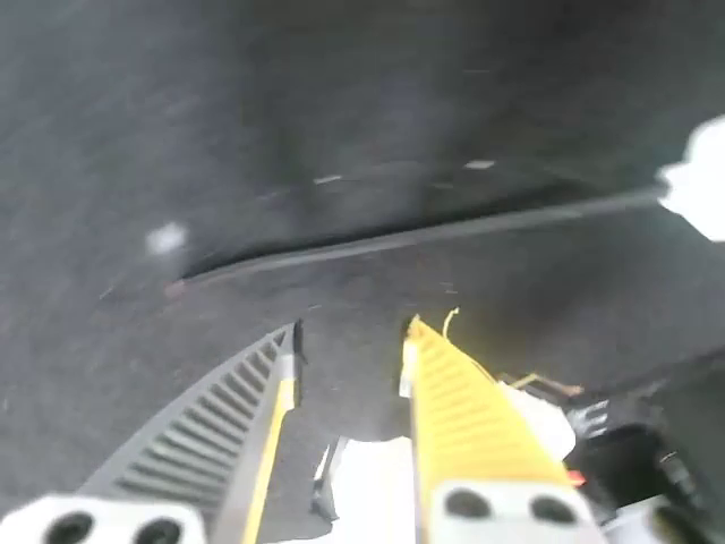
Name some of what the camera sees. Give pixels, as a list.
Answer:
- cord (431, 236)

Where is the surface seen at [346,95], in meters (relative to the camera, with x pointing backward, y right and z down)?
(-0.117, -0.001, -0.038)

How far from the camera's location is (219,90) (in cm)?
11.0

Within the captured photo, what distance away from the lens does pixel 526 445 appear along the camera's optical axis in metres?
0.088

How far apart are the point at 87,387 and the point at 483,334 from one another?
0.134m

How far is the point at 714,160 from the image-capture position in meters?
0.148

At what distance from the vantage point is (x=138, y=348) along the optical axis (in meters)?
0.158

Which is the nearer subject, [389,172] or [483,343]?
[389,172]

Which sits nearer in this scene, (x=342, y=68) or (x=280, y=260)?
(x=342, y=68)

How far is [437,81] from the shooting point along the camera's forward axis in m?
0.118

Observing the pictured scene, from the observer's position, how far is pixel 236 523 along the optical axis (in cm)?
8.0

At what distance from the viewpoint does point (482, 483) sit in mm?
77

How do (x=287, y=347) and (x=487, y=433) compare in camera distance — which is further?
(x=287, y=347)

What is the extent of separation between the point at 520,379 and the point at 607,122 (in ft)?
0.367

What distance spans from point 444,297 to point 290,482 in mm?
125

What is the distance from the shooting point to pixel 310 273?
0.493 ft

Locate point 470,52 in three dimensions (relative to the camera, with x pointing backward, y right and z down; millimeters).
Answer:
(-115, 27, -47)

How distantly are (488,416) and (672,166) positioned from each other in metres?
0.101
